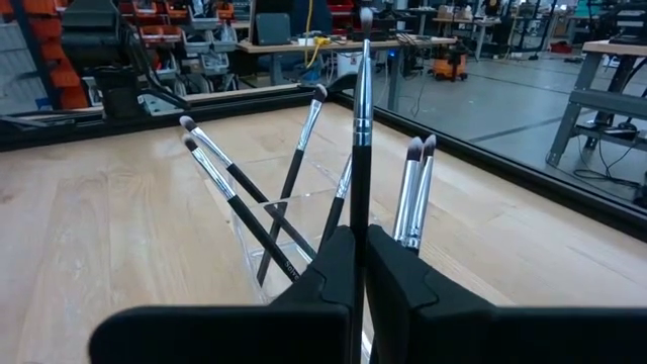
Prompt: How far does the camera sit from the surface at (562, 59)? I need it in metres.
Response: about 5.072 metres

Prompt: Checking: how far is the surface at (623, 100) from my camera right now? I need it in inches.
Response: about 80.4 inches

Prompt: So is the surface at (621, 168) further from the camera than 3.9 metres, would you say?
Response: no

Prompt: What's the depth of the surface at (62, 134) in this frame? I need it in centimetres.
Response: about 45.4 centimetres

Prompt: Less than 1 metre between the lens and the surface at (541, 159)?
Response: no

